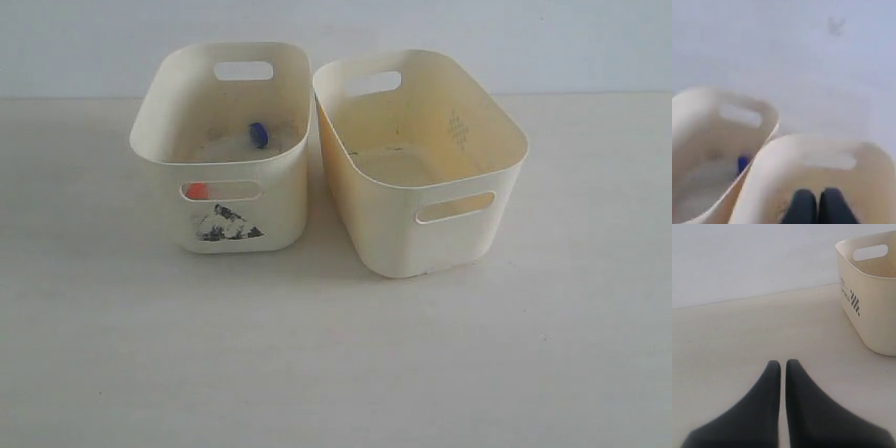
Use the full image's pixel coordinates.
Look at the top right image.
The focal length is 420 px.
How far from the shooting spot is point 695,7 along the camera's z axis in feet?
2.433

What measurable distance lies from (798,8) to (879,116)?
0.217m

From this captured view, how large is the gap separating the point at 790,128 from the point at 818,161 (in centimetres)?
20.0

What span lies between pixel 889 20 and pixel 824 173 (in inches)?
9.43

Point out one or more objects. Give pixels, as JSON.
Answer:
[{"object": "blue cap", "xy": [742, 164]}]

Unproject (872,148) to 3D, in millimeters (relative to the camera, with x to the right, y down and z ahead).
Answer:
(122, 50, 572)

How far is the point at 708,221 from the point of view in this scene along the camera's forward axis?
480mm

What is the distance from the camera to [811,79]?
2.321 feet

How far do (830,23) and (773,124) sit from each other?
0.176m

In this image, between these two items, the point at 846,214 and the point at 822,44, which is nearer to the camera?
the point at 846,214

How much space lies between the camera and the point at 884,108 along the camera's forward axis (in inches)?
26.32

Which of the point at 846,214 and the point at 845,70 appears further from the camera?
the point at 845,70

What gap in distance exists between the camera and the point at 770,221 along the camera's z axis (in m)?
0.592

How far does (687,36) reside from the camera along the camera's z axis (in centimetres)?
79.3

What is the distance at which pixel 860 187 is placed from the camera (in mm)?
617

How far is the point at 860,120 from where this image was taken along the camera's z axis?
708 mm

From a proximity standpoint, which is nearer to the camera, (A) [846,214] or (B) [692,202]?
(A) [846,214]

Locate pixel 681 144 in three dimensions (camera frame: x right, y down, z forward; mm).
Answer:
(-163, 53, 697)
